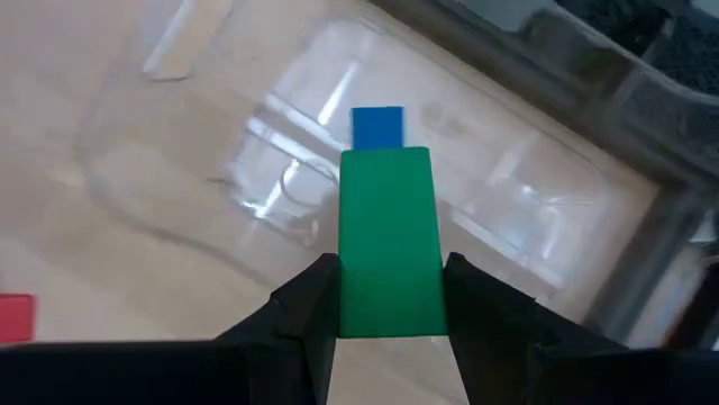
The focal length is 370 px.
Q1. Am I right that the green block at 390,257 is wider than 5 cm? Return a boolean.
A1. False

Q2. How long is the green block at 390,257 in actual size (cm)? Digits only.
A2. 5.8

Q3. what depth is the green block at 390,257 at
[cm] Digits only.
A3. 10.2

